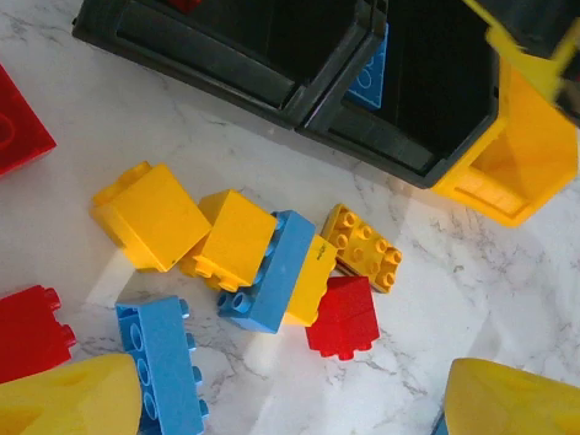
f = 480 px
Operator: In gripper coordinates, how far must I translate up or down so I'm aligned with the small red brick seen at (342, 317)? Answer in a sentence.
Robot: In gripper coordinates, the vertical correction needed to align with the small red brick seen at (342, 317) is 10.4 centimetres down.
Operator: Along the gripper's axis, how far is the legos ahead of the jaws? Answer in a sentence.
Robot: The approach depth from the fingertips to the legos is about 13.3 centimetres.
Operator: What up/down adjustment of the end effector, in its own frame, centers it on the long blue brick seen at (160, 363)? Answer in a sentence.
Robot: In the tool frame, the vertical correction needed to align with the long blue brick seen at (160, 363) is 7.8 centimetres down.
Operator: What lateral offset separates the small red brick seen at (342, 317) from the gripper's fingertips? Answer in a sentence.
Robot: The left/right gap between the gripper fingers and the small red brick seen at (342, 317) measures 2.7 centimetres right.
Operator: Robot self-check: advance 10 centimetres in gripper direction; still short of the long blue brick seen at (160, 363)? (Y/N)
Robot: N.
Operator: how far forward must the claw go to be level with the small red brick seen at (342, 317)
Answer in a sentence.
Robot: The small red brick seen at (342, 317) lies ahead of the gripper tips, along the gripper axis, by 14.5 centimetres.
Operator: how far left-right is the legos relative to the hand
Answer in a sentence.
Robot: To be in line with the legos, the fingertips should slide 2.9 centimetres left.
